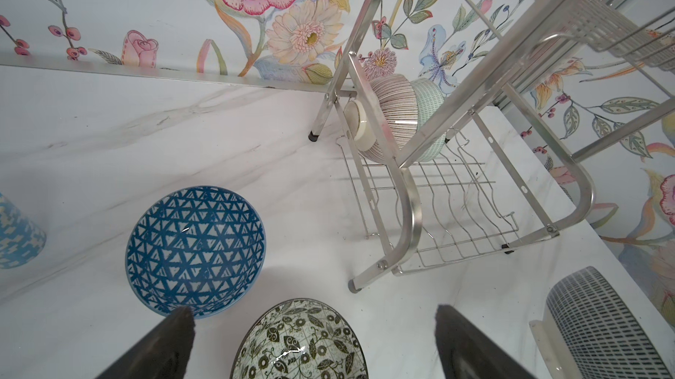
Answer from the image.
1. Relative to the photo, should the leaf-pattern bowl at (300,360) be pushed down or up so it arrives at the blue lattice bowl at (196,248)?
Up.
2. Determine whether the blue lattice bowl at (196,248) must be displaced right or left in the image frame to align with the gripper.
Right.
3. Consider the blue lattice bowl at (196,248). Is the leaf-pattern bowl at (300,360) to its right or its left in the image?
Right.
